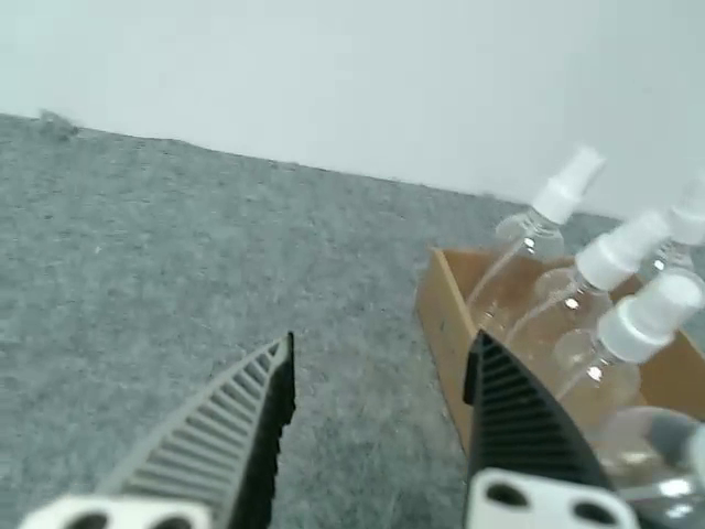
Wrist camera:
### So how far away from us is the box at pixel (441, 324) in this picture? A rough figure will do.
33 cm or so.

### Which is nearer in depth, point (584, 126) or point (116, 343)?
The closer one is point (116, 343).

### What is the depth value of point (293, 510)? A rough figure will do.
The depth is 25 cm.

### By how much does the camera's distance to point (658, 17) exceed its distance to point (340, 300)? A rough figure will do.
6 cm more distance.

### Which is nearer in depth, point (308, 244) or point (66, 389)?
The nearer one is point (66, 389).

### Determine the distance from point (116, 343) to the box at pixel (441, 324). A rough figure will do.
I'd say 20 cm.

